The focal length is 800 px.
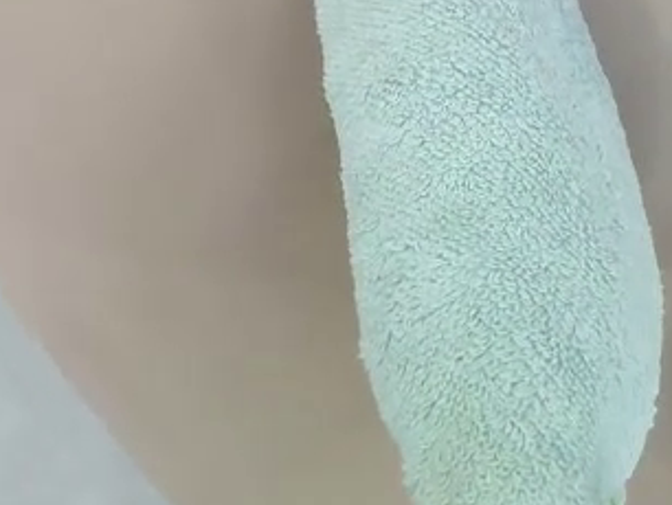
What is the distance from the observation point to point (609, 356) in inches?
4.89

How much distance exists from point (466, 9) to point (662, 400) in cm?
18.4

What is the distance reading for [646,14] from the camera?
9.28 inches

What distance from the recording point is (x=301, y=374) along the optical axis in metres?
0.301

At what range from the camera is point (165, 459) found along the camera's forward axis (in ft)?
1.073

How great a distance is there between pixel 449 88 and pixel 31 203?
0.694 ft

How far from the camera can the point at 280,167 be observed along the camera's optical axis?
0.910 feet

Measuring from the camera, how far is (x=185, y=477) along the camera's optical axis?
0.328 meters

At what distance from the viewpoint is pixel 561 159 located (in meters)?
0.139

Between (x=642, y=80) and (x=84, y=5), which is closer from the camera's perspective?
(x=642, y=80)

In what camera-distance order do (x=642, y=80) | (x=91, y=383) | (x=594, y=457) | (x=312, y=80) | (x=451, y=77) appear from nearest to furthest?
(x=594, y=457), (x=451, y=77), (x=642, y=80), (x=312, y=80), (x=91, y=383)

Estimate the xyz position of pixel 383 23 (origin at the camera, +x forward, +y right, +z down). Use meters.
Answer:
(0.161, 0.009, -0.048)

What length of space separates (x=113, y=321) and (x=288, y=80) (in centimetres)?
12.0

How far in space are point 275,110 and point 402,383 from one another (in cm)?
16.3

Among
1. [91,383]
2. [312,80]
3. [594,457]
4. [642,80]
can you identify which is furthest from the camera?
[91,383]

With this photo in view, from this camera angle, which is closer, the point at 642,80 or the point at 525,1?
the point at 525,1

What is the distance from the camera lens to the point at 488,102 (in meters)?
0.144

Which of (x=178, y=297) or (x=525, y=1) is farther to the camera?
(x=178, y=297)

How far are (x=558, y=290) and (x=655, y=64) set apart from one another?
0.487 feet

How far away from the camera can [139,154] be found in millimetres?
287

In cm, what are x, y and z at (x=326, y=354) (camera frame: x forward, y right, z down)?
(29.6, -0.4, 3.8)

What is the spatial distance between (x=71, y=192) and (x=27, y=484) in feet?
4.647

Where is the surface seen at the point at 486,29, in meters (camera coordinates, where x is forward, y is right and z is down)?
(0.152, 0.029, -0.045)
